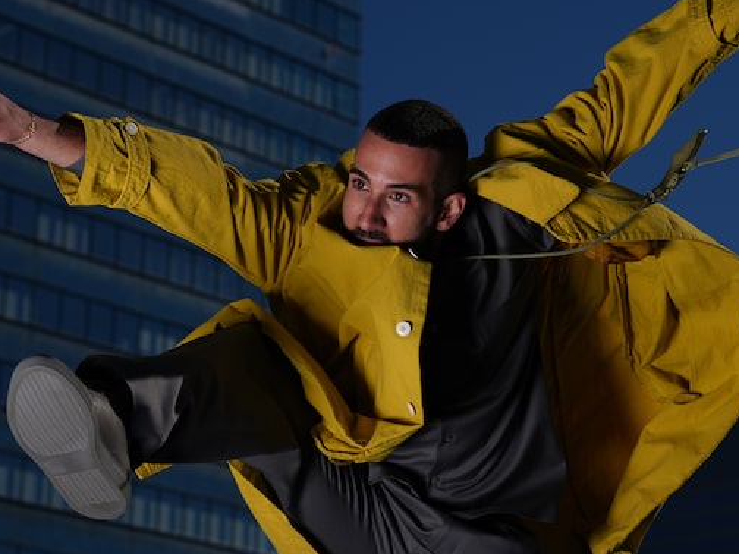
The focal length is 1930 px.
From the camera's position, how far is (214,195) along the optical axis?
18.5 feet

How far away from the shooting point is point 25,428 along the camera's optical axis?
5021mm

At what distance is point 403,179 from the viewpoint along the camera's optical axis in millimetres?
5636

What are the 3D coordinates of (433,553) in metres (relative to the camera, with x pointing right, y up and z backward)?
(0.19, -0.84, -5.90)

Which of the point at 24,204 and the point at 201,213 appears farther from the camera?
the point at 24,204

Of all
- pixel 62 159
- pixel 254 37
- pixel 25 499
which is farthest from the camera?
pixel 254 37

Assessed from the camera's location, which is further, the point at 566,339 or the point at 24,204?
the point at 24,204

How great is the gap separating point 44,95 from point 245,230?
48.6 meters

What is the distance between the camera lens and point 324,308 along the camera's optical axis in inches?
228

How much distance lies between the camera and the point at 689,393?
243 inches

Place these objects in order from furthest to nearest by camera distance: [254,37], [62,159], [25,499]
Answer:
[254,37] > [25,499] > [62,159]

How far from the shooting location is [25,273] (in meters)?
51.4

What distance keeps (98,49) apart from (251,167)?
594 centimetres

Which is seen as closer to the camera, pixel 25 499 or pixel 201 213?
pixel 201 213

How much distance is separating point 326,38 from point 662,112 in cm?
5669

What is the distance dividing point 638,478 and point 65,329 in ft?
153

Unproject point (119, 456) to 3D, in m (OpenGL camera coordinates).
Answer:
(-0.66, -0.47, -5.11)

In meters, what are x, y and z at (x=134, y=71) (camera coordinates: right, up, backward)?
(-6.90, 6.04, -56.62)

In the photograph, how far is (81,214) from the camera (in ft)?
173

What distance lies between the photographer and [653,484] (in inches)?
243

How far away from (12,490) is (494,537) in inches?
1717

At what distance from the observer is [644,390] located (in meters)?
6.34

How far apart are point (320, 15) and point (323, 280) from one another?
5755cm
